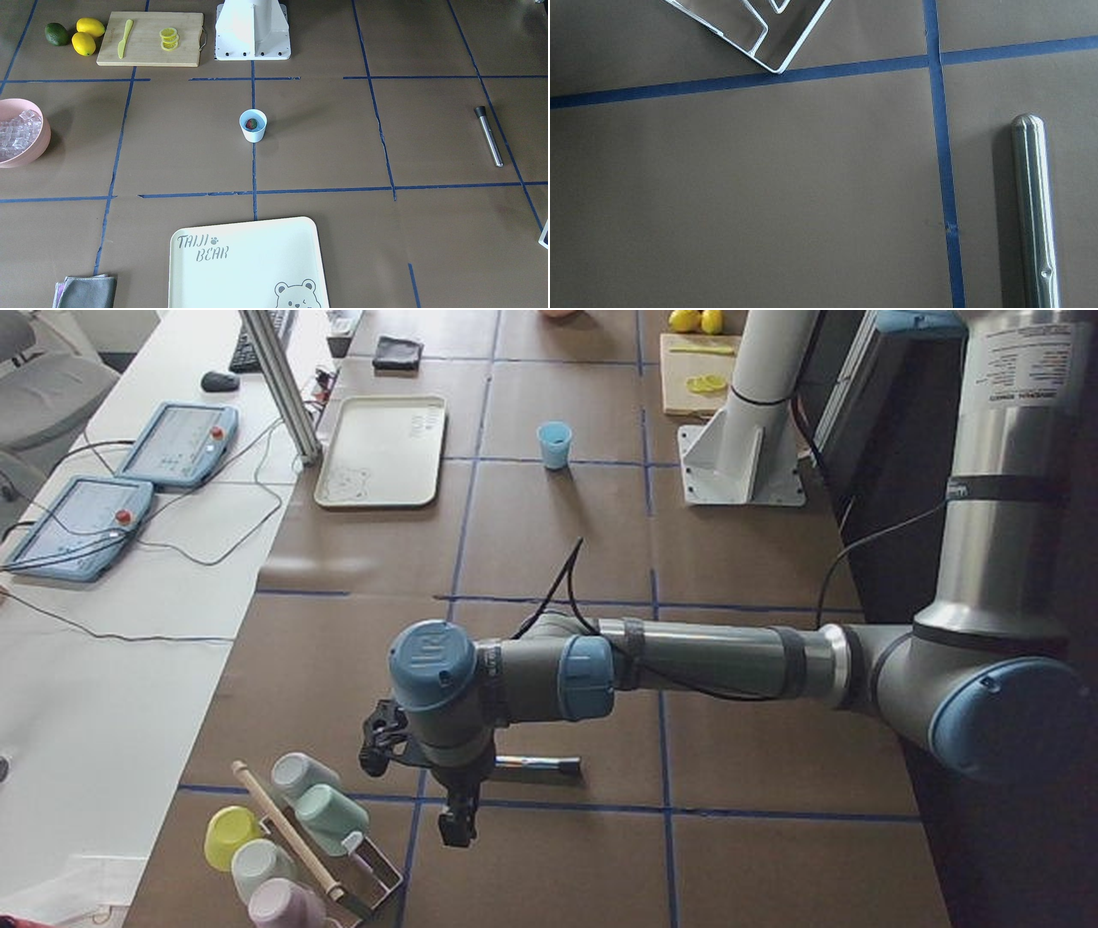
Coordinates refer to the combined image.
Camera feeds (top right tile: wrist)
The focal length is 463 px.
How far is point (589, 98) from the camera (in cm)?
37.4
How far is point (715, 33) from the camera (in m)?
0.359
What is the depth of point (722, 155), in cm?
37.2
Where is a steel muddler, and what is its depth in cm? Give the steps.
Location: (1039, 232)
Edge pixels: (1022, 244), (1054, 242)
Span in the image = sqrt((1054 - 1022)^2 + (244 - 242)^2) = 32 px
True span: about 2.4 cm
Depth = focal length * true span / span in the image = 463 * 2.4 / 32 = 34.7 cm
